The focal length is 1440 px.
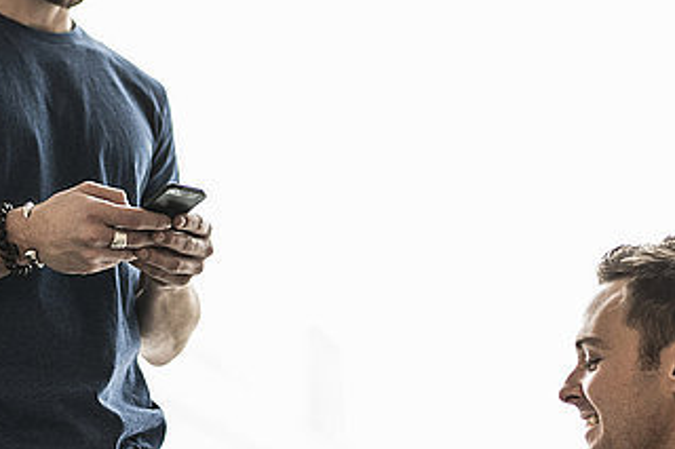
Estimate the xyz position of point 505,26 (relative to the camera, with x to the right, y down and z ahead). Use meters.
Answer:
(0.29, -0.35, 2.53)

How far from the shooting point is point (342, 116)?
8.15 feet

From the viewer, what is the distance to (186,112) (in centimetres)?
245

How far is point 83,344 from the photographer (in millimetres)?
1730

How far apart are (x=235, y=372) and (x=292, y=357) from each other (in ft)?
0.32

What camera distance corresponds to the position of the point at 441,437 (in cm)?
234

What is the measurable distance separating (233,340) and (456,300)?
14.8 inches

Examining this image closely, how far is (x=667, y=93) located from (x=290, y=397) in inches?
32.5

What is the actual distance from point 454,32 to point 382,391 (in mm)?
642

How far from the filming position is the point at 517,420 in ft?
7.71

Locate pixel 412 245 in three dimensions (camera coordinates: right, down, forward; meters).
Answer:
(0.12, 0.04, 2.42)

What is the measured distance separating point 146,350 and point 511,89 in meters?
0.89

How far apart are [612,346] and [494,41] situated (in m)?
0.87

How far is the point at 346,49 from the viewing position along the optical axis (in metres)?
2.52

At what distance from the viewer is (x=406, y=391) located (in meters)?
2.36

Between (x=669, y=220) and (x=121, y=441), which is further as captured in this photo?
(x=669, y=220)

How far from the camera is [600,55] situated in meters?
2.51

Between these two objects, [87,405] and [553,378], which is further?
[553,378]

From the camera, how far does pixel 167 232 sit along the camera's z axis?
1676 millimetres

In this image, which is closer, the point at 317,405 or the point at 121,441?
the point at 121,441

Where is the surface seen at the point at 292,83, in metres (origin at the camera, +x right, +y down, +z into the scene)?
(-0.08, -0.25, 2.49)
